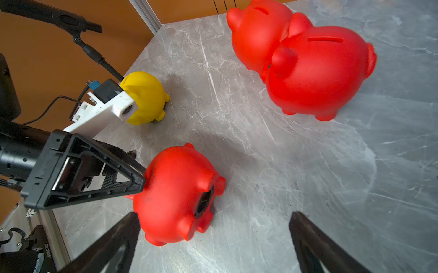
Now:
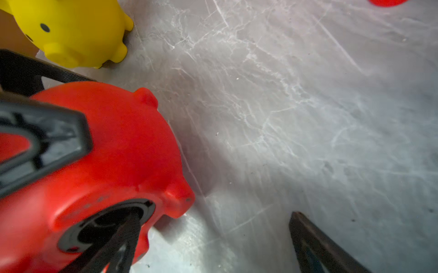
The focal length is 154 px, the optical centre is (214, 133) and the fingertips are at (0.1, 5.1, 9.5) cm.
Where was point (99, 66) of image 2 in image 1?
[148, 122]
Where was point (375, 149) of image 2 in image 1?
[275, 179]
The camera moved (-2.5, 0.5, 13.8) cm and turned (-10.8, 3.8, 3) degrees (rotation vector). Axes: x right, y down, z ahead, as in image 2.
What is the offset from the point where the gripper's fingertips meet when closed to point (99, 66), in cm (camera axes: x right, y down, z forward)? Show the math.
Same point in image 1: (148, 122)
Lens distortion: small
Without the rotation = (148, 122) rotated by (10.8, -3.8, -3) degrees = (132, 95)
Shift in x = 132 − 99 = 33 px
Pixels from centre = 132 − 214 = -82 px
Depth = (focal length × move right − pixels from centre × move ahead) / shift = (154 × (-2.5) − (-82) × 13.8) / 33 = (-385 − (-1131.6)) / 33 = 746.6 / 33 = 22.6 cm
Right of the camera ≈ -16.8 cm
Down from the camera ≈ -9.1 cm
Offset = (right, down, depth) − fingertips = (-16.8, -9.1, 22.6) − (0.1, 5.1, 9.5) = (-16.9, -14.2, 13.1) cm
If I closed now, would that point be between the fingertips? no
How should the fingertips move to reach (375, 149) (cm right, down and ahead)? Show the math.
Same point in image 1: (275, 179)
Lens distortion: small
Without the rotation = (275, 179) rotated by (10.8, -3.8, -3) degrees = (263, 145)
Shift in x = 263 − 375 = -112 px
Pixels from centre = 263 − 214 = 49 px
Depth = (focal length × move right − pixels from centre × move ahead) / shift = (154 × (-2.5) − 49 × 13.8) / (-112) = (-385 − 676.2) / (-112) = -1061.2 / (-112) = 9.5 cm
Right of the camera = (x − centre x) × depth / focal length = (375 − 214) × 9.5 / 154 = 9.9 cm
Down from the camera = (y − centre y) × depth / focal length = (149 − 133) × 9.5 / 154 = 1.0 cm
Offset = (right, down, depth) − fingertips = (9.9, 1.0, 9.5) − (0.1, 5.1, 9.5) = (9.8, -4.1, 0.0) cm
If I closed now, would that point be between the fingertips? no
